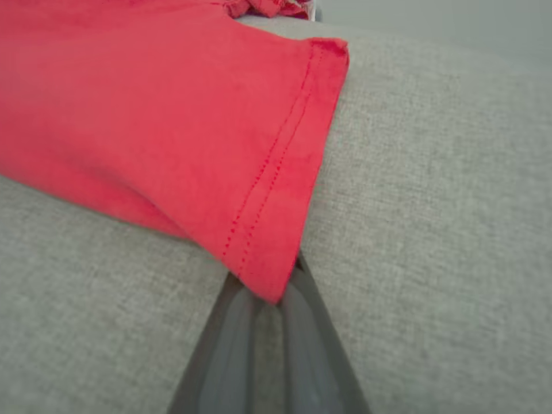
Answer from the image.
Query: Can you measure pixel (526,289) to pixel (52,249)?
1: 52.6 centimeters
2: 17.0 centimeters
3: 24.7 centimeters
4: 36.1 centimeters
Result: 2: 17.0 centimeters
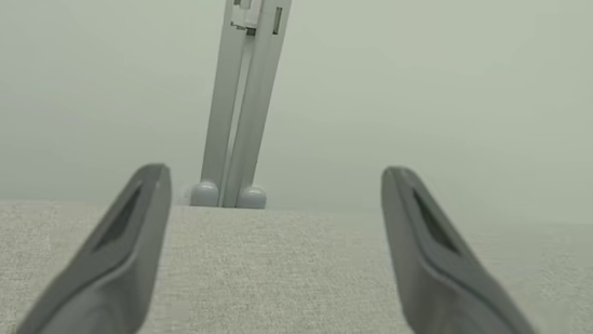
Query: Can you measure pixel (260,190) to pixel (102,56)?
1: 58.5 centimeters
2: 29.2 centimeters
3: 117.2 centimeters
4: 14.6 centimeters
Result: 2: 29.2 centimeters
